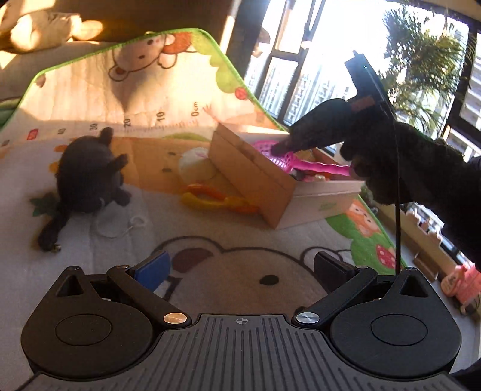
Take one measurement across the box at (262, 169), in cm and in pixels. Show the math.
Physical span ≈ 23.6 cm
Opposite edges: (212, 137), (334, 215)
Span in the image = sqrt((334 - 212)^2 + (215 - 137)^2) = 145 px
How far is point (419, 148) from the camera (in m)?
0.180
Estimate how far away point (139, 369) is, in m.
0.038
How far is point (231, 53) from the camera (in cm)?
105.1
